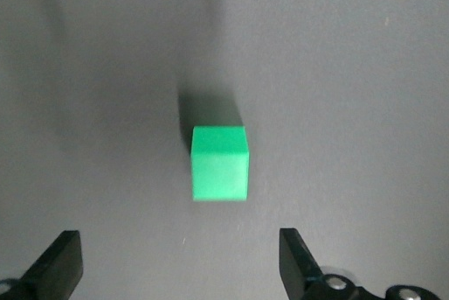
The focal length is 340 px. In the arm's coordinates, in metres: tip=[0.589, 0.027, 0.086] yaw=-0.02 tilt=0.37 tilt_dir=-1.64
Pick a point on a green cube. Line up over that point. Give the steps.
Green cube: at (219, 163)
Going straight down, the gripper lands at: (189, 155)
Offset right in the picture ≈ 0.021 m
Offset up in the picture ≈ 0.014 m, after correcting for the viewing angle (in raw pixels, the point is below the landing spot)
Picture right, in the arm's axes = (cos(yaw), sin(yaw)) = (cos(-0.02), sin(-0.02)) = (1.000, -0.020)
Picture up, in the arm's axes = (-sin(yaw), cos(yaw)) = (0.020, 1.000)
Move = offset right × picture right + offset up × picture up = 0.021 × (1.000, -0.020) + 0.014 × (0.020, 1.000) = (0.021, 0.014) m
Goal = tip + move = (0.589, 0.027) + (0.021, 0.014) = (0.610, 0.041) m
Distance to move = √(0.021² + 0.014²) = 0.025 m
Lined up before the move (within 0.02 m)? 0.025 ≥ 0.02, so no
